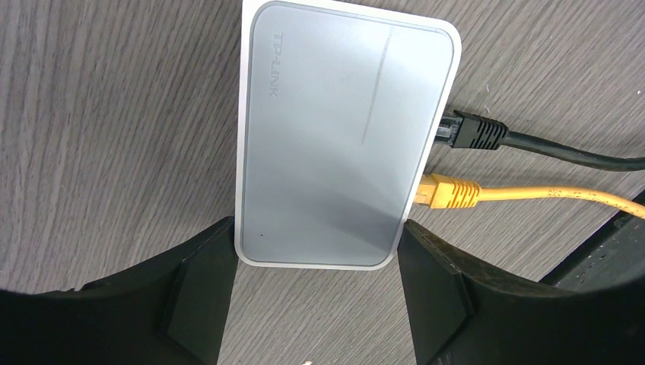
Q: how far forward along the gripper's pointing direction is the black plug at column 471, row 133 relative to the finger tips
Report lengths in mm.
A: Close to 16 mm.
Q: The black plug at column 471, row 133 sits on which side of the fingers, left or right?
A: My answer: right.
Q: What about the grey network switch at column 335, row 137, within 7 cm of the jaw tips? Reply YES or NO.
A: YES
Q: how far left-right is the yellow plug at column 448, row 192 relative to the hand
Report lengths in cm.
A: Around 5.7 cm right.
